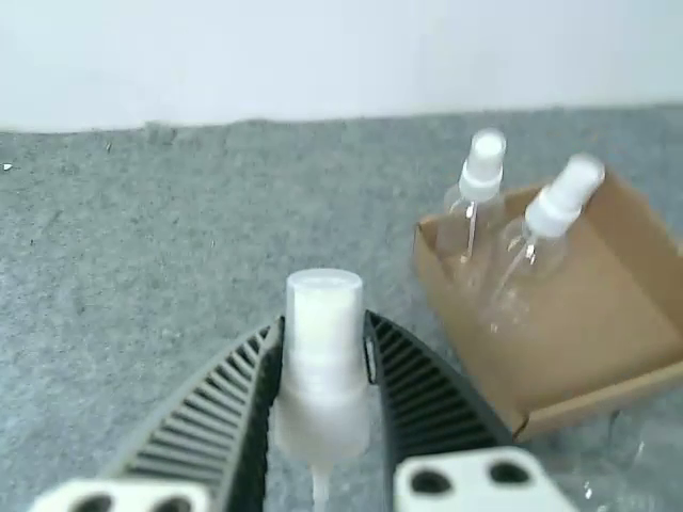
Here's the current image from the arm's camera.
the point at [471, 217] camera range (millimeters): 344
the point at [324, 431] or the point at [217, 326] farther away: point at [217, 326]
measured depth of the point at [361, 179] (millimeters): 427
closer to camera (the point at [147, 237] vs the point at [271, 117]): point at [147, 237]
straight-line distance the point at [124, 289] to the point at [471, 217] (millimeters): 264
the point at [361, 179] ↔ the point at [147, 237] distance (millimeters): 187
the point at [124, 289] z distance from camera (millimeters): 367
